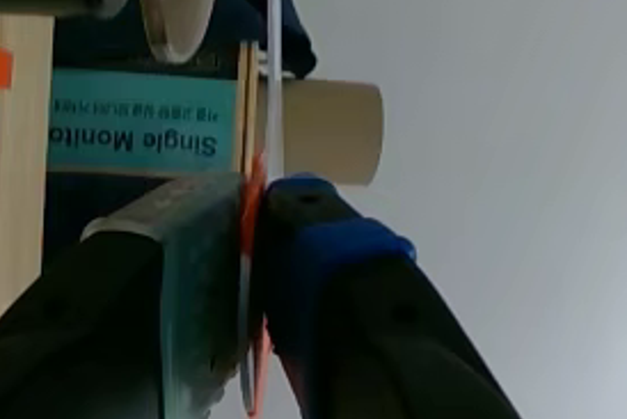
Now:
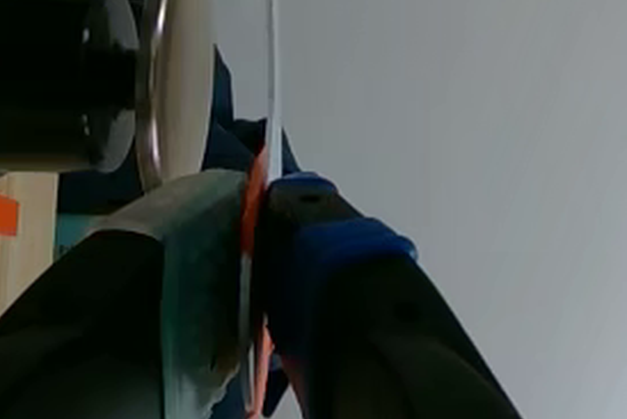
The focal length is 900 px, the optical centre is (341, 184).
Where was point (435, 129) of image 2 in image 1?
out of view
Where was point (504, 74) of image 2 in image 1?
out of view
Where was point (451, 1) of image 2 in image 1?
out of view
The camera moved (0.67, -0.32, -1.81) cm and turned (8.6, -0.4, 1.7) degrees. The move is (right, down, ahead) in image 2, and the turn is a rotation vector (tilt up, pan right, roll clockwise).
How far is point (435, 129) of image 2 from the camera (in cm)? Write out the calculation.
Same point in image 1: out of view, so can't triangulate
Estimated depth: about 111.2 cm
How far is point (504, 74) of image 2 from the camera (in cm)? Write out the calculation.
Same point in image 1: out of view, so can't triangulate
Estimated depth: about 106.9 cm
